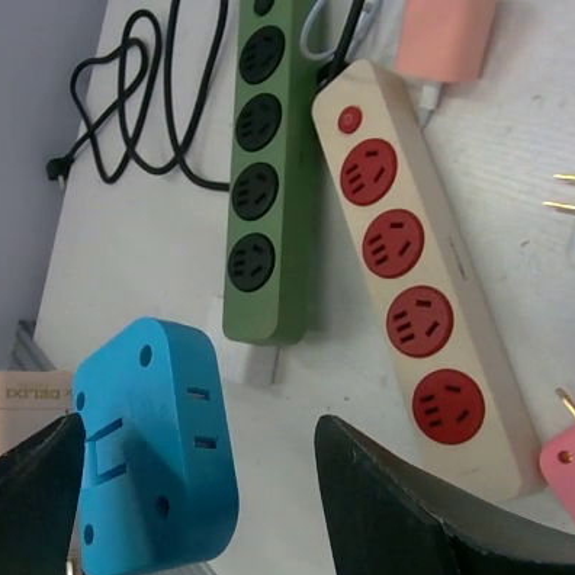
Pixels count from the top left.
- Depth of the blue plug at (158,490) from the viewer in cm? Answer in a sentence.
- The depth at the blue plug at (158,490) is 13.8 cm.
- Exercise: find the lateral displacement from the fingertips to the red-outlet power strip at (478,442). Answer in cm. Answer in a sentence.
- In the left-right direction, the red-outlet power strip at (478,442) is displaced from the claw by 12.8 cm right.
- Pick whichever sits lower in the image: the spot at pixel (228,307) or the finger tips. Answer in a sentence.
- The finger tips are lower in the image.
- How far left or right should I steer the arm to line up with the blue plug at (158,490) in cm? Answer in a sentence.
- Measured left/right from the fingertips, the blue plug at (158,490) sits 1.0 cm left.
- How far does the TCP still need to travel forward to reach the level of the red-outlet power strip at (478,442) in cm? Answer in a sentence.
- For the fingertips to be even with the red-outlet power strip at (478,442), the arm must advance 5.6 cm.
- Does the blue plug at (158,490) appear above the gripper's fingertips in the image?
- No.
